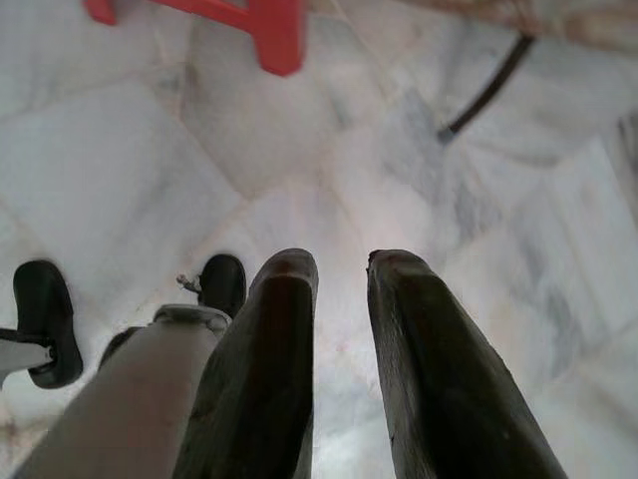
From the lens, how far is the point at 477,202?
2.242ft

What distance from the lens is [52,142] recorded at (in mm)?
608

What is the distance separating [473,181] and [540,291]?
22.9 cm

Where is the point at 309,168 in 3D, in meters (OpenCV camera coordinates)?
(-0.013, -0.107, 0.654)

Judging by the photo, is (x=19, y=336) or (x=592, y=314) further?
(x=592, y=314)

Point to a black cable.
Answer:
(488, 90)

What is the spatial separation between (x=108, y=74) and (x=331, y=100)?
348 mm

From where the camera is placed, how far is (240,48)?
0.64m

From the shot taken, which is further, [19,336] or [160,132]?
[160,132]

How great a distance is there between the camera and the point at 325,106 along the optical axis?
0.66m

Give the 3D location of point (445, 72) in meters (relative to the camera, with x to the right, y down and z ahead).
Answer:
(0.215, -0.272, 0.674)

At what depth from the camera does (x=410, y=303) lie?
0.226 feet

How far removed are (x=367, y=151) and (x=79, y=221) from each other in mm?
466

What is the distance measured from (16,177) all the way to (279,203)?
39.8cm

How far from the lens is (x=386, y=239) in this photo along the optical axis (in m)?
0.67

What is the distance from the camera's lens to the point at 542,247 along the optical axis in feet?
2.28

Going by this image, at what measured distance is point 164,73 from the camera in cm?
62.3

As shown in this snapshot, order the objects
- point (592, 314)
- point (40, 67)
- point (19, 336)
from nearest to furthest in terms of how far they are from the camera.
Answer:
point (19, 336), point (40, 67), point (592, 314)
